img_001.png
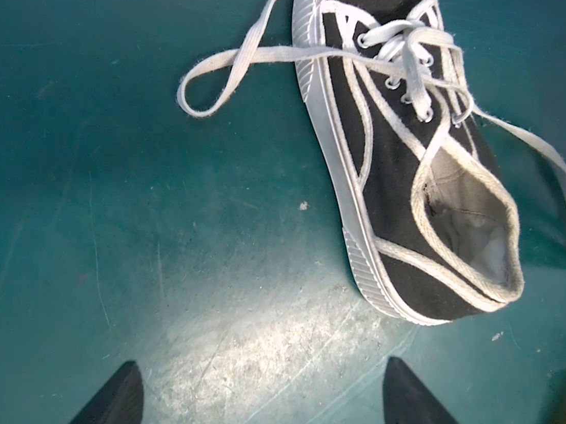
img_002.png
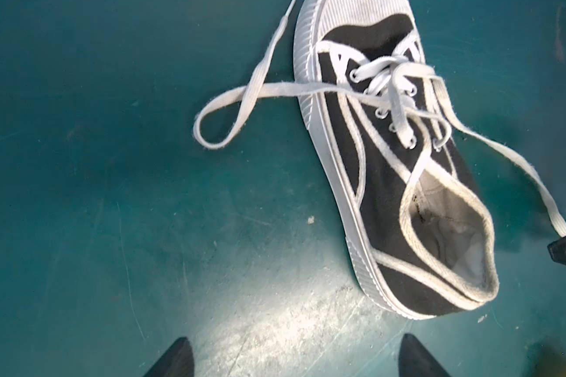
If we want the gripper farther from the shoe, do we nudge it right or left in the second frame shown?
Left
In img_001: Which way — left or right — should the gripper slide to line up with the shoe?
Right
